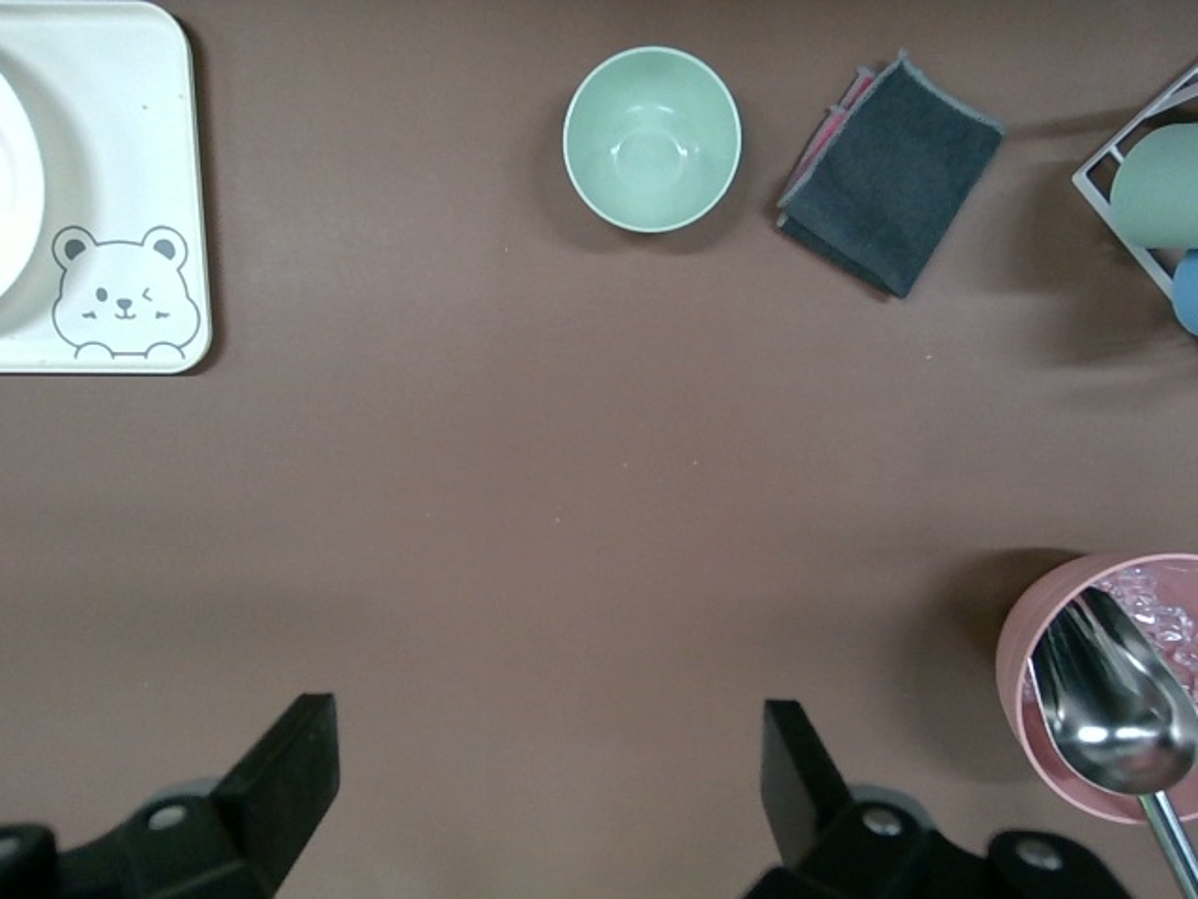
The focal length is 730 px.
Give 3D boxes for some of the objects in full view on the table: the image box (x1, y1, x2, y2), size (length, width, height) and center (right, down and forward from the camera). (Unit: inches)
- light green bowl: [563, 47, 741, 232], [4.7, 4.5, 1.9], [1.4, -8.5, 20.4] in
- dark gray cloth: [779, 56, 1003, 298], [5.8, 4.4, 0.7], [8.4, -7.8, 20.9] in

